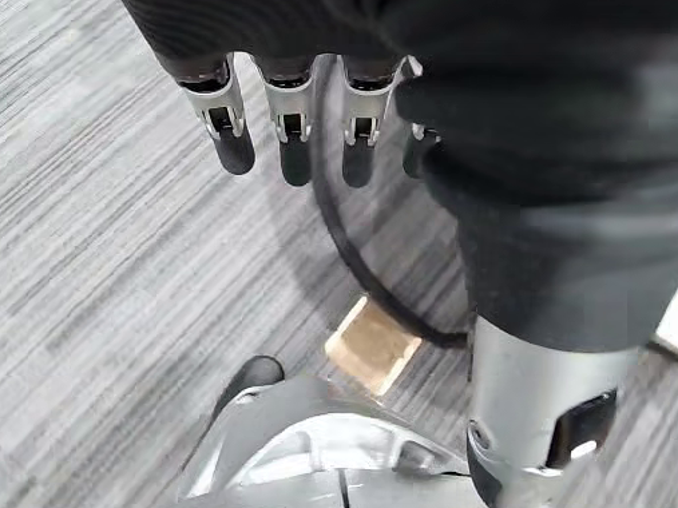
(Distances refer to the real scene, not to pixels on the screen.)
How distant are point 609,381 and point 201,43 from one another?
0.382 ft

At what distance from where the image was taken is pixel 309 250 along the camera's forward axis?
0.61 meters

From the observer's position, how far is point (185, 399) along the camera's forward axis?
532 mm

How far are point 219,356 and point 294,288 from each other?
0.464 ft

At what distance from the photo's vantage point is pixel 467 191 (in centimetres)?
7.3

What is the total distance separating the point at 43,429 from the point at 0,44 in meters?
0.56

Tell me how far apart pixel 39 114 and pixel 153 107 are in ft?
0.51

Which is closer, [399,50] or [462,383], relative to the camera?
[399,50]

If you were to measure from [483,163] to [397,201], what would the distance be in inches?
22.90

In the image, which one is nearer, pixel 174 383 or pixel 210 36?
pixel 210 36

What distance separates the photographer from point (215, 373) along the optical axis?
0.55 m

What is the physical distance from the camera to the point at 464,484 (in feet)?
0.54

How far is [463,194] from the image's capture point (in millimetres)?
74

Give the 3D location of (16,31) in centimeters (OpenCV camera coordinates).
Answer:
(-48.1, -33.1, 62.3)

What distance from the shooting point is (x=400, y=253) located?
24.58 inches

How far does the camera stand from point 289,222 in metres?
0.61

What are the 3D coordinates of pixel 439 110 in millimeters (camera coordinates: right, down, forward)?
(17, -25, 72)

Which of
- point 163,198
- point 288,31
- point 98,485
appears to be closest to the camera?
point 288,31

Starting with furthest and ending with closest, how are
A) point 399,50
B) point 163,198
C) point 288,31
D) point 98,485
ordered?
point 163,198
point 98,485
point 288,31
point 399,50

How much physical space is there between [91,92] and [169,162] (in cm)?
15.4

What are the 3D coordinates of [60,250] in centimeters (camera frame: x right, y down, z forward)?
(-37.7, -0.4, 55.1)

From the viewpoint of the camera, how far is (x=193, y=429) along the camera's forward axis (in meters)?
0.53
